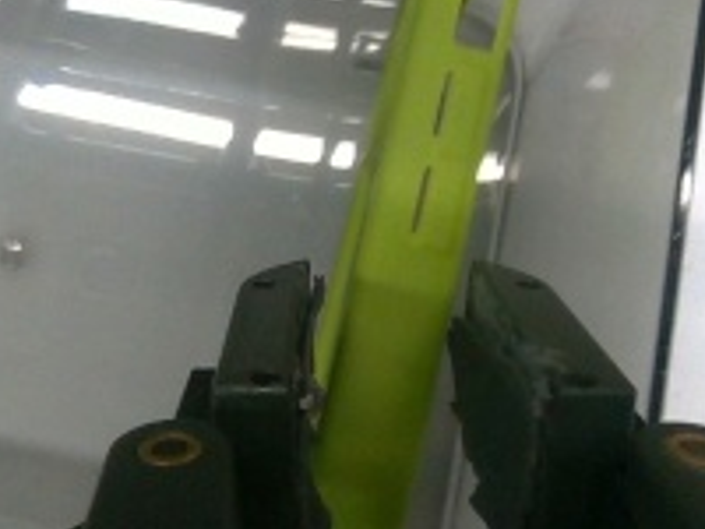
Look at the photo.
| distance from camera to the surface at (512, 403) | 8.0 centimeters |
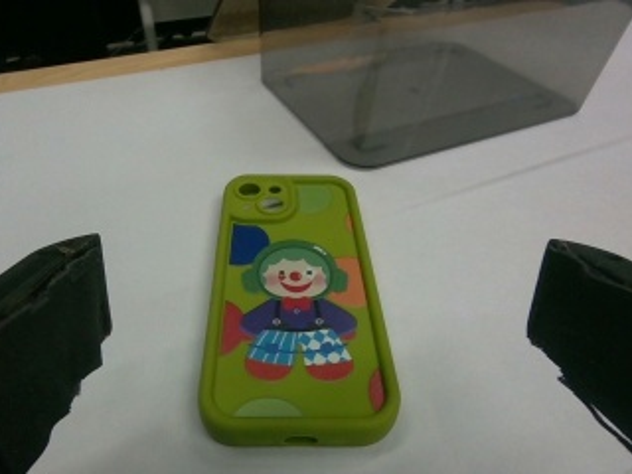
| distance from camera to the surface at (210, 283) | 21.1 centimeters |
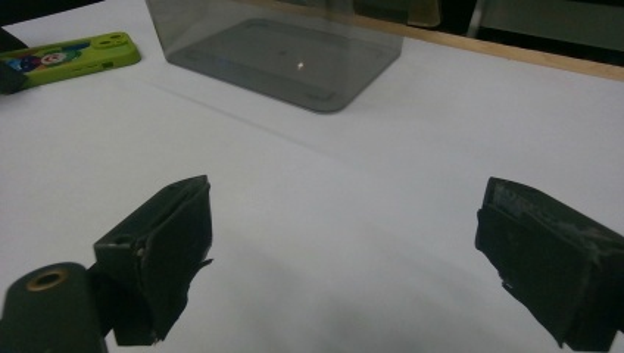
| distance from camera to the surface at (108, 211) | 20.0 centimeters |
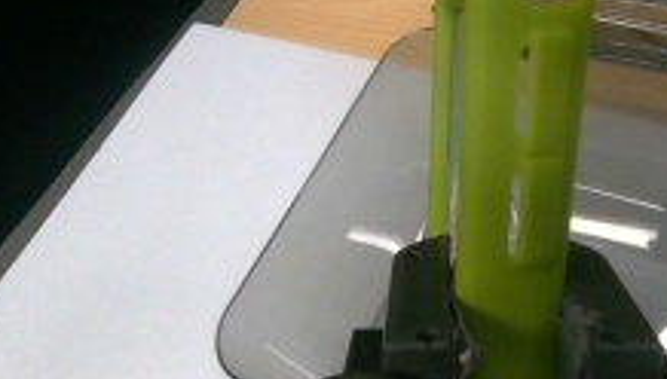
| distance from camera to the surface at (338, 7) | 51.8 centimeters |
